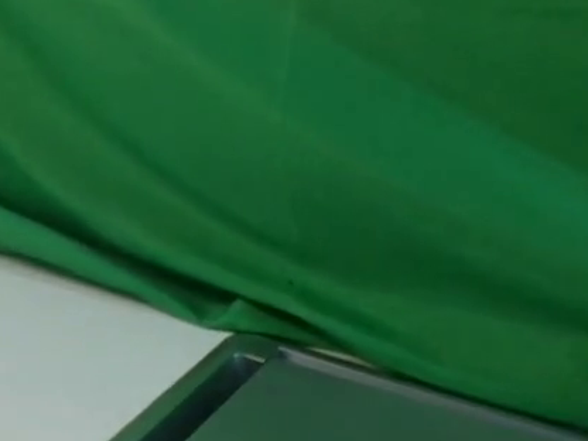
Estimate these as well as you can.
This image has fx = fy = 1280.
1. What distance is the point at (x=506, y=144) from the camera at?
459 mm
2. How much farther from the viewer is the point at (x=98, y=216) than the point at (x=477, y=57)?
83 mm
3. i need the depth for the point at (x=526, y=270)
463 mm
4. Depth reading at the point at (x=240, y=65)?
493 mm
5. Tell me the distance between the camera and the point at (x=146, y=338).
502 mm
